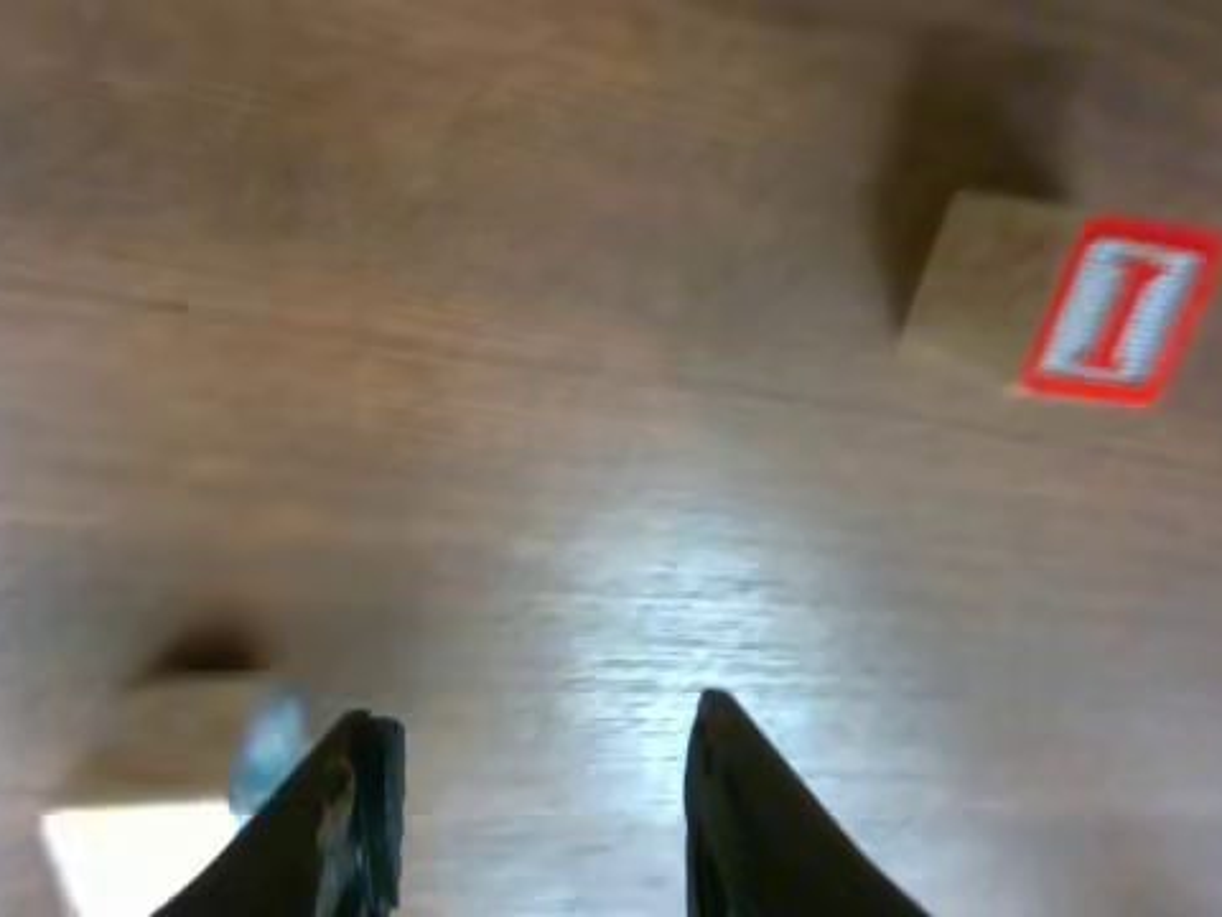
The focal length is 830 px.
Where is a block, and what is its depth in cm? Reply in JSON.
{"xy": [1065, 291], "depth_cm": 13.0}
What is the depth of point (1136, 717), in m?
0.22
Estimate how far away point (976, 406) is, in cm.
17.2
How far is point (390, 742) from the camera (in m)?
0.08
